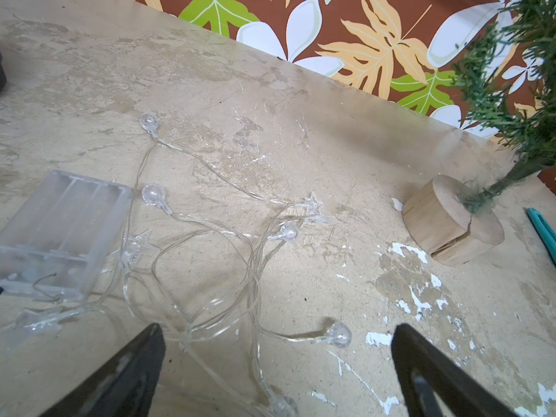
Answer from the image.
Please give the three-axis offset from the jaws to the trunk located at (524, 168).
The fingertips will meet the trunk after a gripper-frame move of 23.2 cm to the right, 1.8 cm up and 14.8 cm forward.
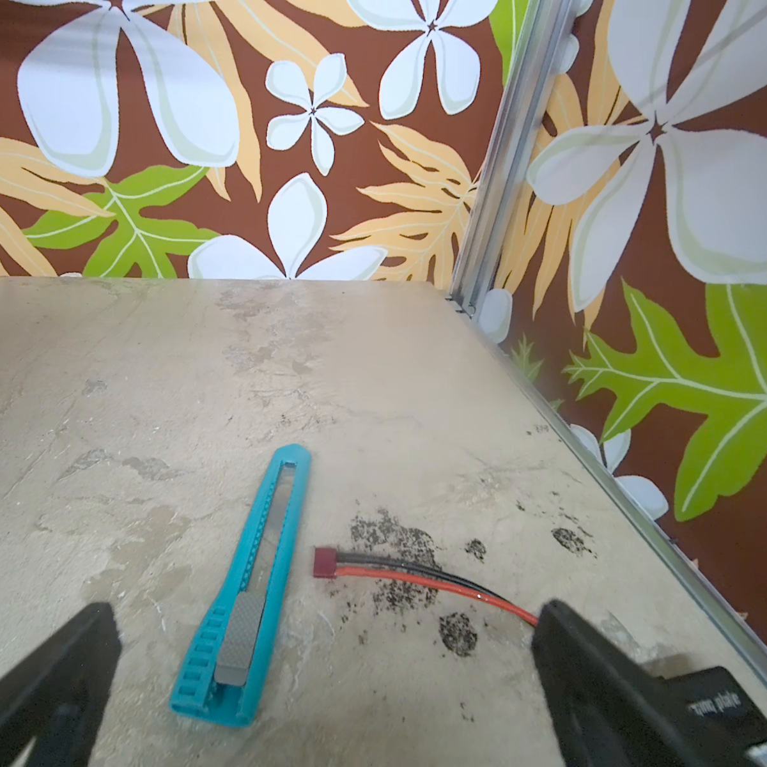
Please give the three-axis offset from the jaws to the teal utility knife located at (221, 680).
The fingertips will meet the teal utility knife after a gripper-frame move of 4.1 cm to the left, 8.5 cm down and 3.9 cm forward.
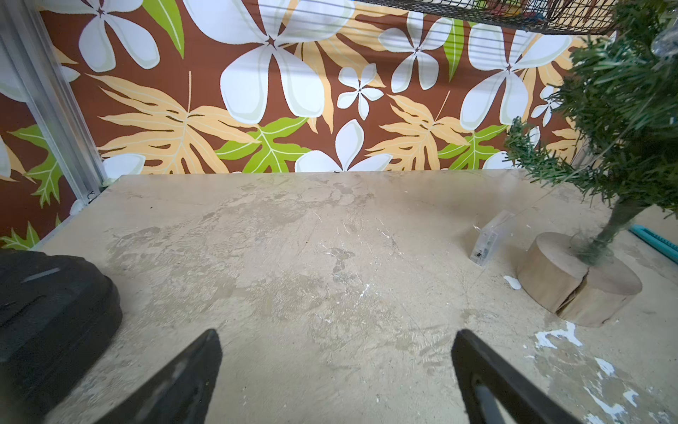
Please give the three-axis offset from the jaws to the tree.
The fingertips will meet the tree after a gripper-frame move of 21.4 cm to the right, 8.0 cm up and 13.6 cm forward.
